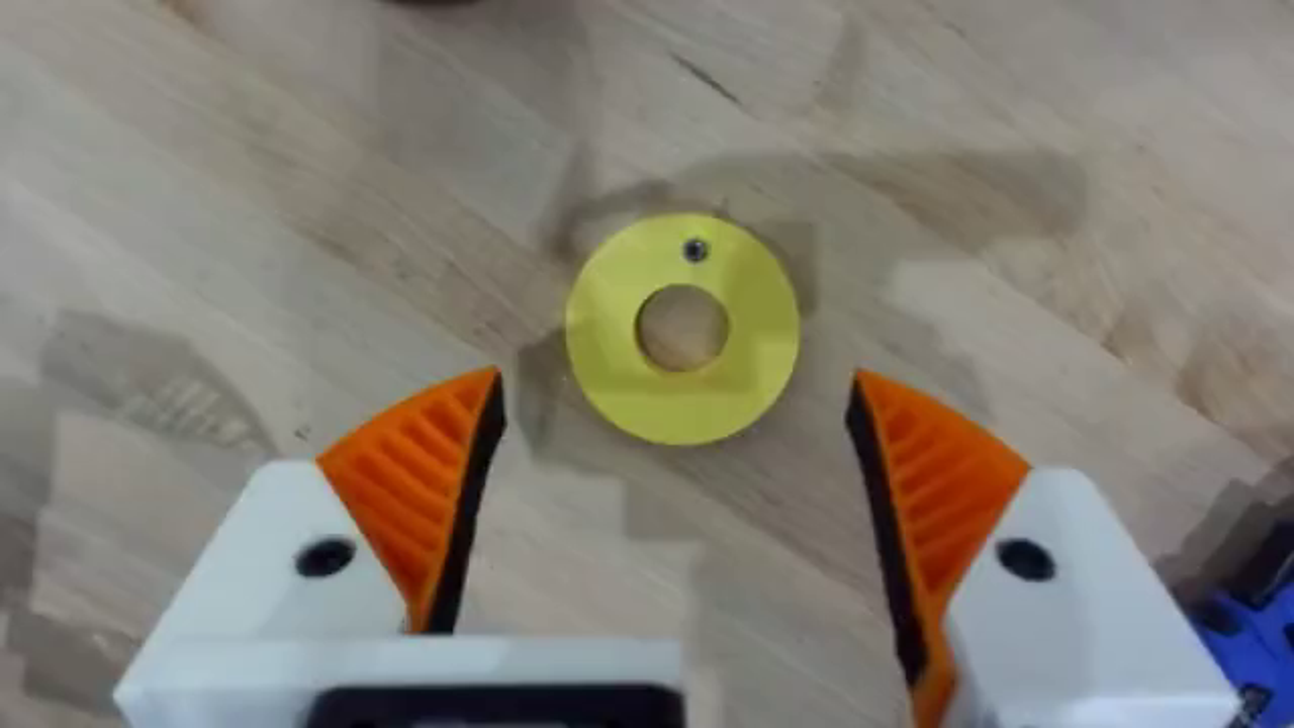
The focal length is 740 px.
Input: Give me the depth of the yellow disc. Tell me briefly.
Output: 29.6cm.
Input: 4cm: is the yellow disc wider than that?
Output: Yes.
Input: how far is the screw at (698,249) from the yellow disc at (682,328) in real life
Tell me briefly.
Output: ~3.5cm
